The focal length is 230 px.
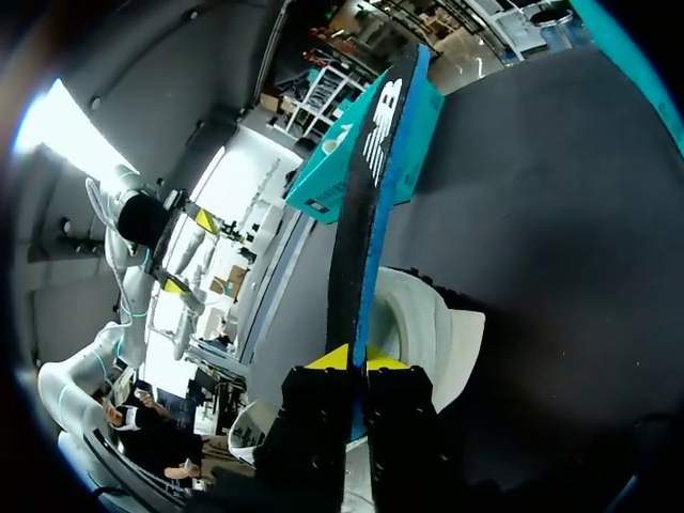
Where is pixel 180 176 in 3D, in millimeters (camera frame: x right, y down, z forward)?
(-3632, -1749, 3228)

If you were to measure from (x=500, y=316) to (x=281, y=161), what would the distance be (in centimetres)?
509.0

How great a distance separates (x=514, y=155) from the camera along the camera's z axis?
0.626 ft

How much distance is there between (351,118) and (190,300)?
1500 millimetres

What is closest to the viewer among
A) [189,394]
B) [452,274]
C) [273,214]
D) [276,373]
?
[452,274]

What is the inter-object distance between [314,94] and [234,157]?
2.263m

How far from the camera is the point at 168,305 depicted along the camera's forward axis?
3.178m

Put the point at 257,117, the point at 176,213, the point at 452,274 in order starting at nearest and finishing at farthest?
the point at 452,274
the point at 176,213
the point at 257,117

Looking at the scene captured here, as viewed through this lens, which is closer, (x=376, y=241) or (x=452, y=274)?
(x=376, y=241)

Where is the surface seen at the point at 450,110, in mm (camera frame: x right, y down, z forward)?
(181, -301, 342)

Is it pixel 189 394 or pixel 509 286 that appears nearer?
pixel 509 286

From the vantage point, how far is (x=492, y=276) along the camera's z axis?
0.175m

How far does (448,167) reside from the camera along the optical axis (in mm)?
286

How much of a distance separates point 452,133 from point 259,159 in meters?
4.899

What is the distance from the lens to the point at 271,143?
163.67 inches

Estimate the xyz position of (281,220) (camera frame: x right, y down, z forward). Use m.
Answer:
(-0.654, -0.357, 1.797)

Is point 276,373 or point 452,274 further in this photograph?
point 276,373

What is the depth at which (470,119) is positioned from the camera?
11.03 inches

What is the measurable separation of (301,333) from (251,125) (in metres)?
5.163

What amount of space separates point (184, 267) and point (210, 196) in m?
3.521

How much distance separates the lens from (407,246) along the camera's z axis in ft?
0.967

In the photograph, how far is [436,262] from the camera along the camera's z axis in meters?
0.240

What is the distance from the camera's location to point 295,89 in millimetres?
2763
